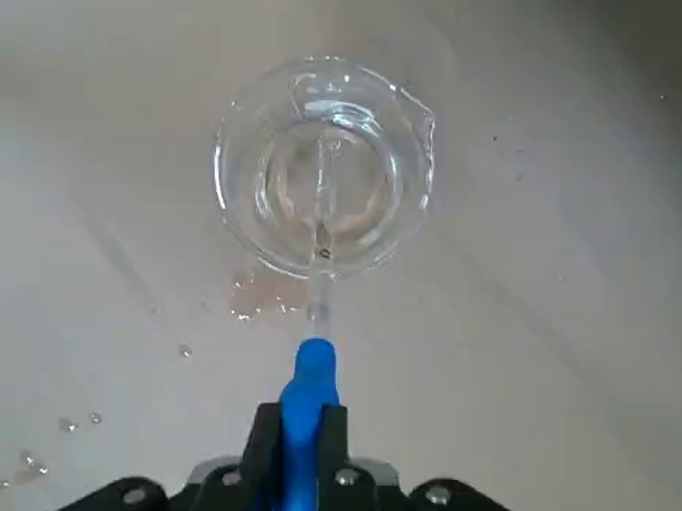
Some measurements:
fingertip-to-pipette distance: 0.5 inches
